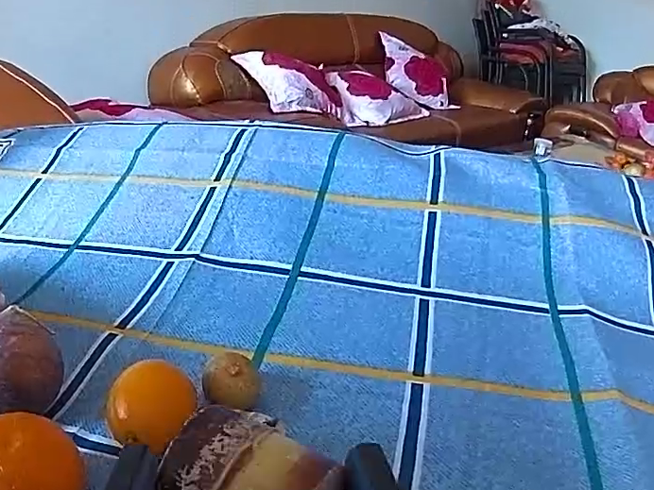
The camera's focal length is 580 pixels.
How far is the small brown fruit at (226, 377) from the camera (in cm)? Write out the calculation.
Real span ~ 2.5 cm
Opposite edges: (202, 372), (261, 385)
Span in the image = sqrt((261 - 202)**2 + (385 - 372)**2) = 60 px
Distance = focal length * real span / span in the image = 580 * 2.5 / 60 = 24.2 cm
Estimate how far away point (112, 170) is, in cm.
44.6
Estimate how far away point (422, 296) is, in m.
0.320
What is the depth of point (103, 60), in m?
2.385
